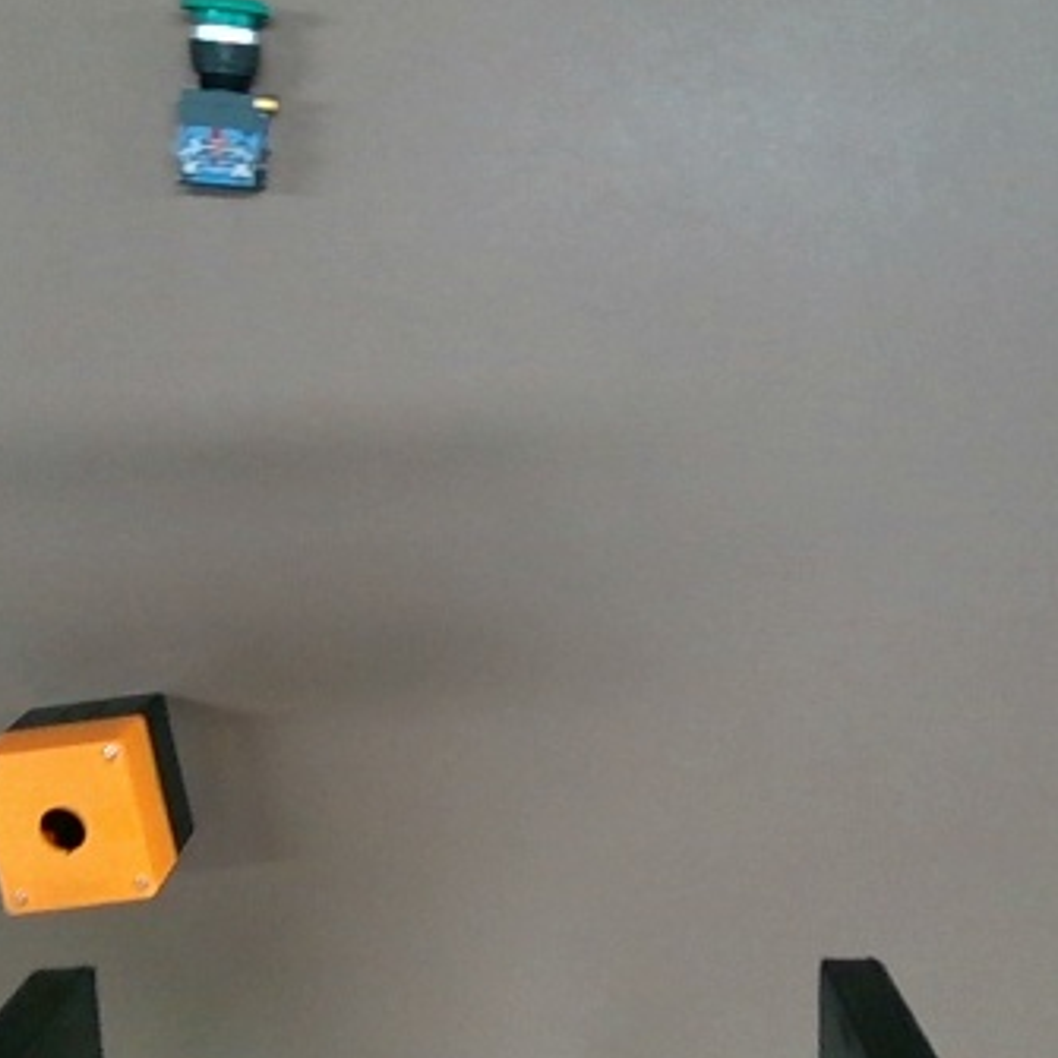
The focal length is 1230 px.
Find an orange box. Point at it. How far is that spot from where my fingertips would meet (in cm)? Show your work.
Where the fingertips would meet: at (460, 980), depth ≈ 16.4 cm
Orange box: at (80, 797), depth ≈ 55.2 cm
Ahead = object depth − fingertip depth = 55.2 − 16.4 = 38.8 cm
Right of the fingertips ≈ -19.8 cm
Down from the fingertips ≈ 5.9 cm
Straight-line distance = √(ahead² + right² + down²) = √(38.8² + (-19.8)² + 5.9²) = 44.0 cm
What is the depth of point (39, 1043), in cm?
13.1
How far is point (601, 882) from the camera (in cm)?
62.7
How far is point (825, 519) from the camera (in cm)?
58.0
